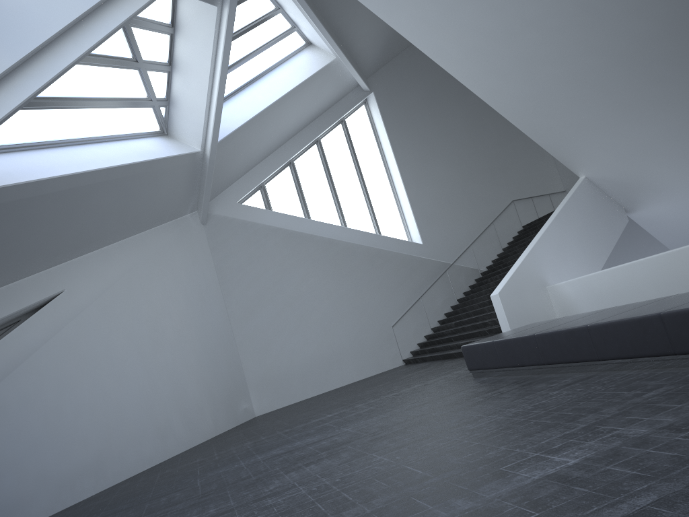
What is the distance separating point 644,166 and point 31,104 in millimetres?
13602

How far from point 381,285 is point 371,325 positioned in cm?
146

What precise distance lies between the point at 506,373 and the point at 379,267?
10769 millimetres

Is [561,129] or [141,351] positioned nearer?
[141,351]

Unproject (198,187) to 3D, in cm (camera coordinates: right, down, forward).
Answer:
(-398, -194, 1632)

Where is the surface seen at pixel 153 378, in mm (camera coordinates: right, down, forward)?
(-4036, 2532, 12581)

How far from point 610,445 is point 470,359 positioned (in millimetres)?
5975

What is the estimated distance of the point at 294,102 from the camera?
18188 millimetres

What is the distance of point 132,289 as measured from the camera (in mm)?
12902

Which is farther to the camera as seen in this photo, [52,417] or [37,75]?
[52,417]

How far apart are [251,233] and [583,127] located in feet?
31.0

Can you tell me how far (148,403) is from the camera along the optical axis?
39.9 ft

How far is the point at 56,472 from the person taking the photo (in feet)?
31.1

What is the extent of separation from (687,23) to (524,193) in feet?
48.8

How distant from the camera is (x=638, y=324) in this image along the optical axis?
6271 millimetres

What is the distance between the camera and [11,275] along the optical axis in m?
10.1

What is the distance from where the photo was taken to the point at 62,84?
10911 millimetres

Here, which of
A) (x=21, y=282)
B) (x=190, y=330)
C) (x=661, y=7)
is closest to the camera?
(x=661, y=7)

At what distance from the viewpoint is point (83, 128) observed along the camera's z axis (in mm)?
12079

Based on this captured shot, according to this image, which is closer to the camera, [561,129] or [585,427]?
[585,427]

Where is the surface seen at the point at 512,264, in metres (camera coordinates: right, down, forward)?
(5.37, 0.20, 19.10)

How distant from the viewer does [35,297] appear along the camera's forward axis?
10.5 m

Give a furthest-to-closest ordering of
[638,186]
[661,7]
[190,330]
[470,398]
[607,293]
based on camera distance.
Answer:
1. [638,186]
2. [190,330]
3. [607,293]
4. [661,7]
5. [470,398]
